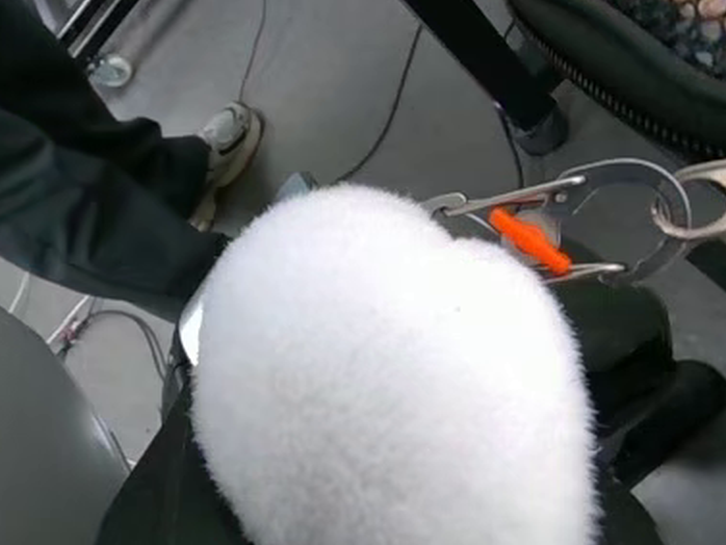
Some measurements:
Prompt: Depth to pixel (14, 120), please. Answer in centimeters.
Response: Around 81.9 cm.

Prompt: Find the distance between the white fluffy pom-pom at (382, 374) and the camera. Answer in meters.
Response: I'd estimate 0.059 m.

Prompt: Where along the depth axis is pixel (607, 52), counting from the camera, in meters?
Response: About 0.143 m from the camera.

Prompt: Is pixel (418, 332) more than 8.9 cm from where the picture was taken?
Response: no

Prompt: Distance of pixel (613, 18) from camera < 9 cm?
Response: no

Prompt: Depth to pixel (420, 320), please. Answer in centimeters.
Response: 6.1 cm from the camera.

